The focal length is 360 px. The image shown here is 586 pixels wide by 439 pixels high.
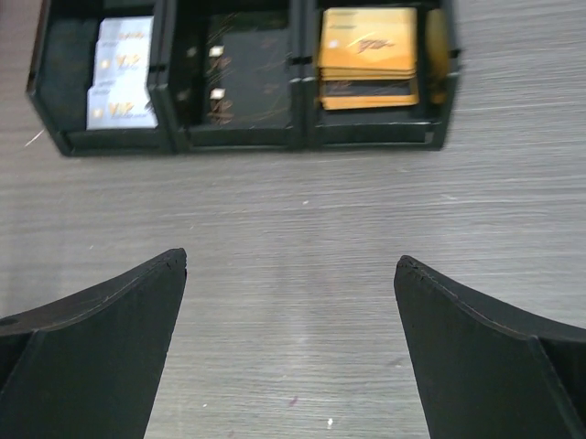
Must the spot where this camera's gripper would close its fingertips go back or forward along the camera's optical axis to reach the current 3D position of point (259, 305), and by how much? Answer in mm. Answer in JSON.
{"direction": "forward", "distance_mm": 175}

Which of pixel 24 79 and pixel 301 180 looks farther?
pixel 24 79

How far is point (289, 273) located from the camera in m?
0.326

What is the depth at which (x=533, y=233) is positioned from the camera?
0.308 m

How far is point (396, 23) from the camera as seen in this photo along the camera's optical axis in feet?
1.106

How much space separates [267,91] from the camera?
35.0 centimetres

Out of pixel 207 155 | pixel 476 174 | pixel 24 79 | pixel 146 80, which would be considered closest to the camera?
pixel 146 80

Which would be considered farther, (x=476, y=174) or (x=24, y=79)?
(x=24, y=79)

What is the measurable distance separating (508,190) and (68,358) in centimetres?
34.5

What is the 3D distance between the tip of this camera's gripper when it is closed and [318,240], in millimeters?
181

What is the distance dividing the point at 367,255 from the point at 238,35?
25.7 cm

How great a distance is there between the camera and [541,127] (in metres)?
0.324

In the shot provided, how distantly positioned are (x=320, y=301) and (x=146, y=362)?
21.9 centimetres

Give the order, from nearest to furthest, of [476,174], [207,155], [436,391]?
[436,391], [476,174], [207,155]

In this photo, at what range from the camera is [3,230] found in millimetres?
369

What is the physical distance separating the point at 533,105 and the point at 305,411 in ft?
1.127

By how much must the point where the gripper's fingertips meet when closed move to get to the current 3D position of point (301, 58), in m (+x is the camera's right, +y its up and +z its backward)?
(0.008, 0.144, -0.129)

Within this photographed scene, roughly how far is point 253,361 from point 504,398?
0.890ft

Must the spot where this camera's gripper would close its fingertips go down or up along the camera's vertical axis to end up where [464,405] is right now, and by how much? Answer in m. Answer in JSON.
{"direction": "down", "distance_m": 0.029}

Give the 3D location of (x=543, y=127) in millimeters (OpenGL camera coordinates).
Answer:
(227, 84, -324)

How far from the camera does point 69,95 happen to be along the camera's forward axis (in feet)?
1.125

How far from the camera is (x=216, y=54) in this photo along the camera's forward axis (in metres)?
0.363

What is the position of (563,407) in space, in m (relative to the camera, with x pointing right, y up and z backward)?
(0.045, -0.032, -0.060)

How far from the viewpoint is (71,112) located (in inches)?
13.65

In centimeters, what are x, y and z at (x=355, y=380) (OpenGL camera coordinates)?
(5.2, -13.7, -30.3)

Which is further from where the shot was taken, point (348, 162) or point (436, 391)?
point (348, 162)

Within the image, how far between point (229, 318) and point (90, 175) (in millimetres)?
210
